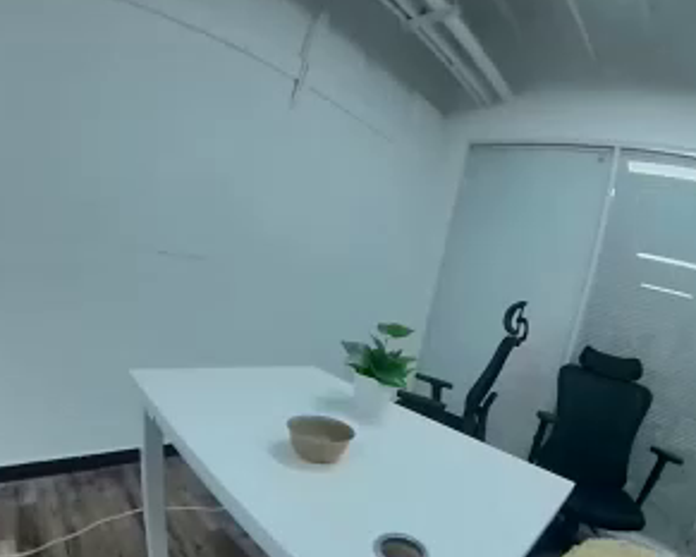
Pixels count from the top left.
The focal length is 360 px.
Pixel (x=410, y=118) and pixel (x=364, y=120): distance, in m?
0.47 m

Pixel (x=410, y=118) vs pixel (x=249, y=481): how much deeper into the scene is the first, in m?
2.28 m

Which is nearer to us in this shot, pixel (x=673, y=419) or pixel (x=369, y=168)?
Pixel (x=673, y=419)

please estimate depth for pixel (x=642, y=436)
Report lengths in m.
1.47 m

What is the distance between pixel (x=673, y=419) and pixel (x=584, y=309), measured point to point, in m?
0.82 m

Depth-wise, pixel (x=364, y=120) or pixel (x=584, y=309): which comes first?
Pixel (x=584, y=309)

Please determine how far apart pixel (x=369, y=168) and pixel (x=642, y=436) are. Report lengths in m.
2.34 m

